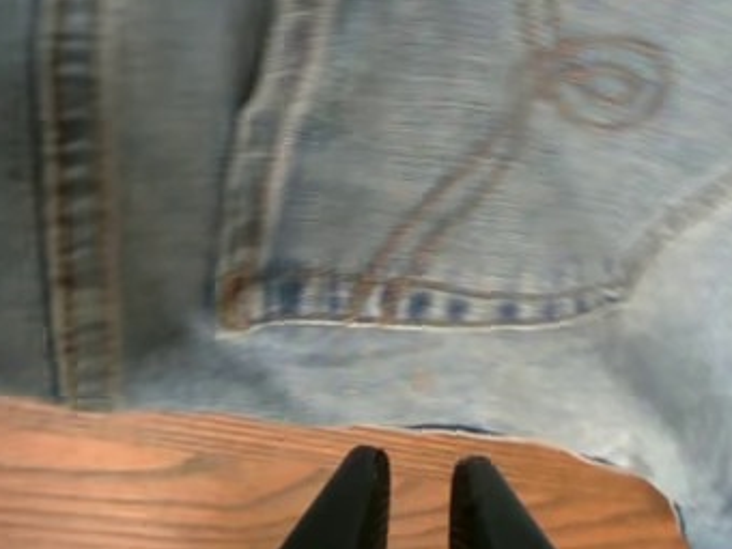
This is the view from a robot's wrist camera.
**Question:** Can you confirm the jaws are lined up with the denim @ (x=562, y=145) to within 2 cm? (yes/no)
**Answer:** no

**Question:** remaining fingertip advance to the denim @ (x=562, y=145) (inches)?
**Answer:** 4.2

